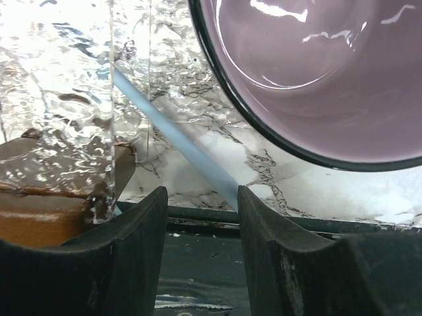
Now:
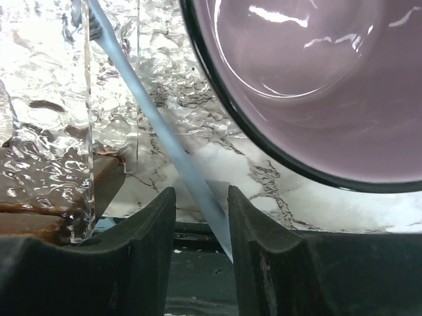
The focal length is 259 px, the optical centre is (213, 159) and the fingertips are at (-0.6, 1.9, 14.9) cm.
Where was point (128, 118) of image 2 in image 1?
[139, 110]
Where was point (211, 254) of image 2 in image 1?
[209, 238]
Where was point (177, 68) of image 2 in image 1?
[180, 59]
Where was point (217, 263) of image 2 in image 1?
[214, 246]
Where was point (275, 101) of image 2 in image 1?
[273, 92]
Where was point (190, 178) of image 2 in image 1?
[191, 165]
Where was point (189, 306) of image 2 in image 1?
[187, 288]
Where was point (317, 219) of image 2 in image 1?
[310, 207]
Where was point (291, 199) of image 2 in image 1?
[286, 187]
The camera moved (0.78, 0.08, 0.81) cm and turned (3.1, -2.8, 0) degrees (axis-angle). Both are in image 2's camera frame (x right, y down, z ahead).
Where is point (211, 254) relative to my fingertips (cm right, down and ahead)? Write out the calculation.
Same point in image 1: (209, 238)
Lens distortion: small
With the camera's turn undone = (209, 238) rotated by (-3.1, 2.8, 0) degrees = (222, 254)
Disparity in x = 222 − 211 = 11 px
Pixels from centre = 222 − 213 = 9 px
Depth = (focal length × move right − pixels from centre × move ahead) ÷ disparity = (259 × 0.78 − 9 × 0.81) ÷ 11 = (202.02 − 7.29) ÷ 11 = 194.73 ÷ 11 = 17.7 cm
Right of the camera = (x − centre x) × depth ÷ focal length = (211 − 213) × 17.7 ÷ 259 = -0.1 cm
Down from the camera = (y − centre y) × depth ÷ focal length = (254 − 159) × 17.7 ÷ 259 = 6.5 cm
From the fingertips = (right, down, depth) − fingertips = (-0.1, 6.5, 17.7) − (-0.6, 1.9, 14.9) = (0.5, 4.6, 2.8) cm
Between the fingers? no
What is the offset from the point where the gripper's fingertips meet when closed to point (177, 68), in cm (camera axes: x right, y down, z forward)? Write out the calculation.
Same point in image 1: (180, 59)
Lens distortion: small
With the camera's turn undone = (180, 59) rotated by (-3.1, 2.8, 0) degrees = (193, 75)
Disparity in x = 193 − 177 = 16 px
Pixels from centre = 193 − 213 = -20 px
Depth = (focal length × move right − pixels from centre × move ahead) ÷ disparity = (259 × 0.78 − (-20) × 0.81) ÷ 16 = (202.02 − (-16.2)) ÷ 16 = 218.22 ÷ 16 = 13.6 cm
Right of the camera = (x − centre x) × depth ÷ focal length = (177 − 213) × 13.6 ÷ 259 = -1.9 cm
Down from the camera = (y − centre y) × depth ÷ focal length = (68 − 159) × 13.6 ÷ 259 = -4.8 cm
From the fingertips = (right, down, depth) − fingertips = (-1.9, -4.8, 13.6) − (-0.6, 1.9, 14.9) = (-1.3, -6.7, -1.3) cm
Between the fingers? no
